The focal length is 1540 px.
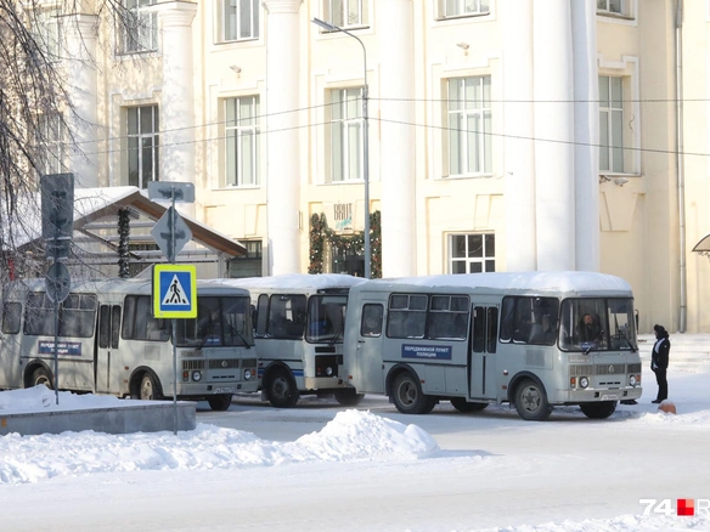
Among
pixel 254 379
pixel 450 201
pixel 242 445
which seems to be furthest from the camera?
pixel 450 201

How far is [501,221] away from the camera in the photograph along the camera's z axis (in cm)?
4390

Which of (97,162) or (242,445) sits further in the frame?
(97,162)

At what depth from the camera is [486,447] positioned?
2046 centimetres

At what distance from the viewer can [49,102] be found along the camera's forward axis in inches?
791

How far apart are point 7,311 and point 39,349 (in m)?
1.98

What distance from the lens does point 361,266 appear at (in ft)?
153

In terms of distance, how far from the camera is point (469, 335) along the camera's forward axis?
27027mm

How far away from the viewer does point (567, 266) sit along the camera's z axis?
42.0 m

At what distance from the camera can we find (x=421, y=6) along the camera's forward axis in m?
44.9

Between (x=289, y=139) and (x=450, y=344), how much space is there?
20949 millimetres

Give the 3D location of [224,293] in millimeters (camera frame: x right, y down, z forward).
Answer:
(-2461, 515, 28971)

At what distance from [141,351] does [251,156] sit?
2072cm

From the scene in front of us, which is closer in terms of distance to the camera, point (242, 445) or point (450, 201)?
point (242, 445)

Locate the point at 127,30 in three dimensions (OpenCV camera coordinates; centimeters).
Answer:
(-308, -317, 2075)

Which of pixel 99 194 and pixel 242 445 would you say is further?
pixel 99 194

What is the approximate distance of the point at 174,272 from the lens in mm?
19878

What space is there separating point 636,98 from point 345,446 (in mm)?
28573

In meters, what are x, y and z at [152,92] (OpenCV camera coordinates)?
(-6.62, -5.67, 50.31)

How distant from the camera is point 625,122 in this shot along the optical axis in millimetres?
45232

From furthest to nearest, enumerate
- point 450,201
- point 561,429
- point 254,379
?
point 450,201 > point 254,379 > point 561,429

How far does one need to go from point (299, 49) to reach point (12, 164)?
93.6ft

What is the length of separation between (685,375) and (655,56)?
11.8 meters
